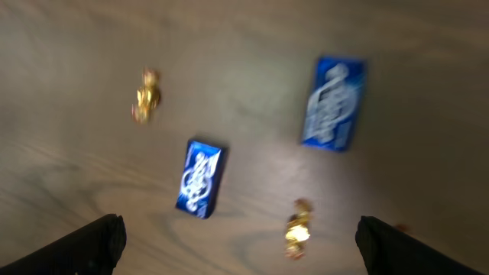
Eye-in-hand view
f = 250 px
Q1. The blue mint pack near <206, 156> is not as close as the gold candy near <298, 235> to which side edge of the photo, right or left?
A1. Right

Q2. A horizontal scan of the image sees the blue mint pack before the gold candy near <298, 235>. At which edge, left or right, does the scan finish?
A2. Right

